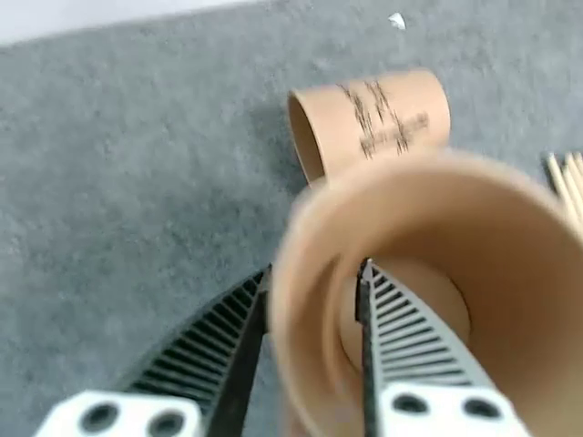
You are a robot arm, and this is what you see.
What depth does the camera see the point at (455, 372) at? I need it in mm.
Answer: It's 86 mm away.
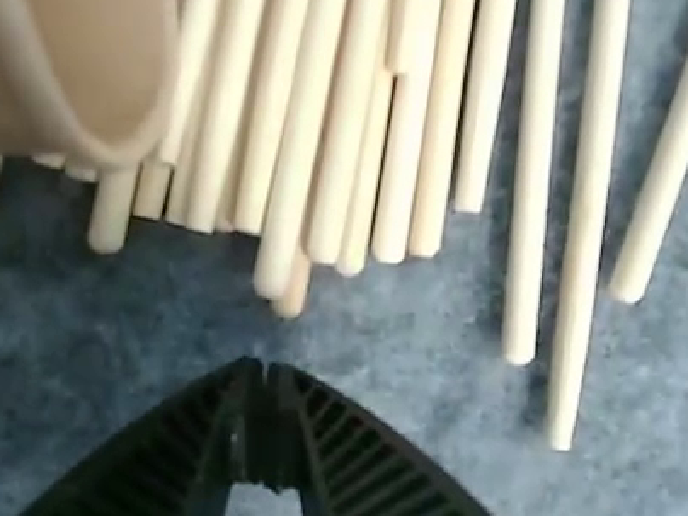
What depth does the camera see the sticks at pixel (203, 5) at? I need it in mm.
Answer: It's 133 mm away.
